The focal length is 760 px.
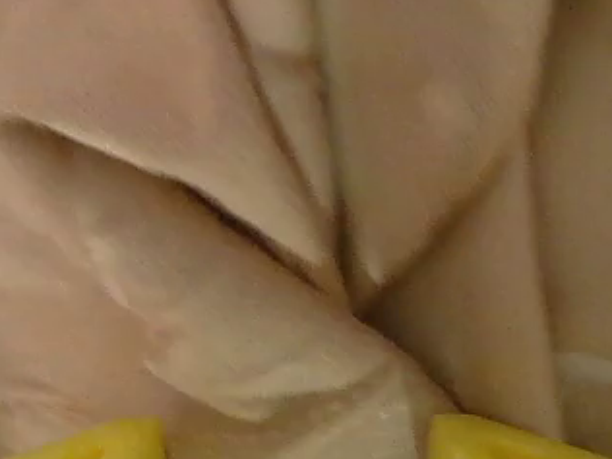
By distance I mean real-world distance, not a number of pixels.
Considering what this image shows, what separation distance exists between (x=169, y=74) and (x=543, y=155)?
43mm

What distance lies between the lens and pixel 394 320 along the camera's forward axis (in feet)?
0.303

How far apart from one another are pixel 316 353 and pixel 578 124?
0.038 m

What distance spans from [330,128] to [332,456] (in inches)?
1.46

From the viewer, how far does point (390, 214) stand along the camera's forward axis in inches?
3.40

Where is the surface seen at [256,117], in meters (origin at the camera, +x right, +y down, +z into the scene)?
(-0.006, -0.013, 0.086)

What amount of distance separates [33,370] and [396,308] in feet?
0.188

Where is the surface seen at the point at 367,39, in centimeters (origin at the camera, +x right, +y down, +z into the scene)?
(0.7, -2.1, 8.3)

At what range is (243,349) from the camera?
0.088 metres

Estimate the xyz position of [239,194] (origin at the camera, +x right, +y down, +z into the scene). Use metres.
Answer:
(-0.008, -0.004, 0.086)

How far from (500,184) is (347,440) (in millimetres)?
33

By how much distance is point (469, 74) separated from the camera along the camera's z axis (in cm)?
8.1

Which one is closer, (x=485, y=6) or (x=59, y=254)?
(x=485, y=6)

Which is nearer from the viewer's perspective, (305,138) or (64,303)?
(305,138)

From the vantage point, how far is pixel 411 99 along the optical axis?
0.274ft

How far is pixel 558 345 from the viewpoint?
8.8 centimetres

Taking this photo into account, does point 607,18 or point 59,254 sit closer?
point 607,18

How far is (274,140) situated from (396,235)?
18 millimetres

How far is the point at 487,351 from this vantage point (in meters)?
0.089

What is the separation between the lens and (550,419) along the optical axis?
0.089 meters

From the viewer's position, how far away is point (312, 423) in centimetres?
8.7
